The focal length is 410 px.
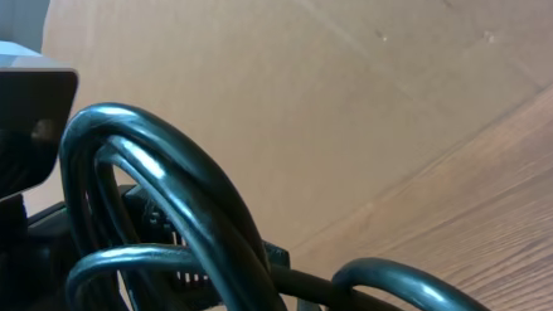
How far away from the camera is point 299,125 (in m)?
0.785

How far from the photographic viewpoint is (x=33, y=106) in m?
0.120

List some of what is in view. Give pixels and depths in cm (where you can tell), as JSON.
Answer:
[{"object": "cables", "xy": [179, 200]}, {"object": "cardboard wall", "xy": [305, 50], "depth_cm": 67.4}]

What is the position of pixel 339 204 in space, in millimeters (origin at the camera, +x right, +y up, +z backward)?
(139, -108, -895)

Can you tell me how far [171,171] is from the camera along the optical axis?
0.079 meters

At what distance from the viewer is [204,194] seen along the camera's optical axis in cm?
7.7

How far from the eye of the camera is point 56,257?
0.141 metres

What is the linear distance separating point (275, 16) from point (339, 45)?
0.112 m

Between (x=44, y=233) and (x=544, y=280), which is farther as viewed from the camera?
(x=544, y=280)

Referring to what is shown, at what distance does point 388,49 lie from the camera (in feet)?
2.038

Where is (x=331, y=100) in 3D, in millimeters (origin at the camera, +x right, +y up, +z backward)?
(98, 97, -718)

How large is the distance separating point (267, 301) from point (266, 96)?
0.709 meters

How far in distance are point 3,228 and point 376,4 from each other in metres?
0.555

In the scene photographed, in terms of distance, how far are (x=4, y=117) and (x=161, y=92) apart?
0.777 m

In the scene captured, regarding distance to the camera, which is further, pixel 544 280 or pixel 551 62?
pixel 551 62

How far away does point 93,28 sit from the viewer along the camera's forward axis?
81.9 cm

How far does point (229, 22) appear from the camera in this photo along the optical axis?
69.0 cm

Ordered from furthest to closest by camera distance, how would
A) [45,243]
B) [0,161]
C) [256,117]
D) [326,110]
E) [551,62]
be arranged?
[256,117], [326,110], [551,62], [45,243], [0,161]
